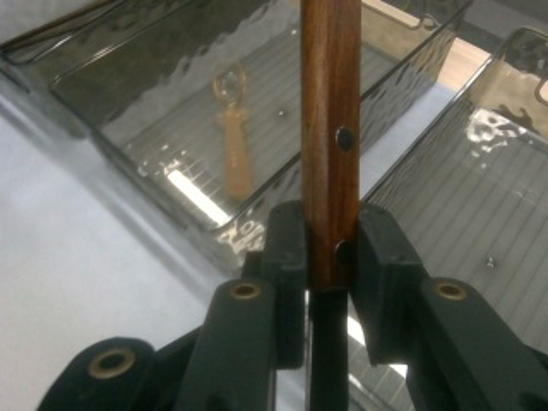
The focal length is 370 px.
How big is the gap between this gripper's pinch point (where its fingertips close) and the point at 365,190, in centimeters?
17.4

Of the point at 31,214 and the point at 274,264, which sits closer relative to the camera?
the point at 274,264

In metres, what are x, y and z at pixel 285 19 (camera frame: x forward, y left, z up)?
(0.366, -0.011, 0.183)

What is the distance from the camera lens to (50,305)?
0.243 meters

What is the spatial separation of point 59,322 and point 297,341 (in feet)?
0.729

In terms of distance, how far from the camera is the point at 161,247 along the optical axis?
260 mm

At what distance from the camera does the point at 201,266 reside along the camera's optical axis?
252mm

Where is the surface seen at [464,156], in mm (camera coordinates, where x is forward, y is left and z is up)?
(284, -150, 38)

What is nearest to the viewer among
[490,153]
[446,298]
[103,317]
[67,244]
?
[446,298]

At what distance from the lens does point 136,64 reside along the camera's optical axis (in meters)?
0.269

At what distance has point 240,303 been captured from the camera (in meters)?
0.062

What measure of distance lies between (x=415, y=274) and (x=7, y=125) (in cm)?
36.2

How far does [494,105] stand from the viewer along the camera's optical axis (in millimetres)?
301

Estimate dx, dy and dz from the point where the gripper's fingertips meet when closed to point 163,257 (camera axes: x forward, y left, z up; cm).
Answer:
(14.5, 8.9, -2.9)

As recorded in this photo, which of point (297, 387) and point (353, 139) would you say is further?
point (297, 387)

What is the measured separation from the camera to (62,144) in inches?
12.15

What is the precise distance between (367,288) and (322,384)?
0.022 meters

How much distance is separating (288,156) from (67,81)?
0.155m

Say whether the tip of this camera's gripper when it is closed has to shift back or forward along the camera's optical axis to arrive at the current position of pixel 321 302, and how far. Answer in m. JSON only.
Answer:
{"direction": "back", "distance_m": 0.029}

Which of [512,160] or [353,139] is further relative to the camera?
[512,160]

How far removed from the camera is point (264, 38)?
355 mm

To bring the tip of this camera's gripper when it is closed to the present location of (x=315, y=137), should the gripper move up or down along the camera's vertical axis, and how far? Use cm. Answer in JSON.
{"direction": "up", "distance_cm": 2.0}

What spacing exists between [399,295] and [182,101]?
0.292 meters

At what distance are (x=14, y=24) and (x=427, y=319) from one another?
44.4 cm

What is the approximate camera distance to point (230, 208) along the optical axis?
0.888ft

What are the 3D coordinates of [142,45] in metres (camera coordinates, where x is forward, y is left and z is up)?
(0.265, 0.091, 0.112)

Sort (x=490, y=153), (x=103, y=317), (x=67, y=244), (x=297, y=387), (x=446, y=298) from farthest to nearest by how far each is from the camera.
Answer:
(x=490, y=153), (x=67, y=244), (x=103, y=317), (x=297, y=387), (x=446, y=298)
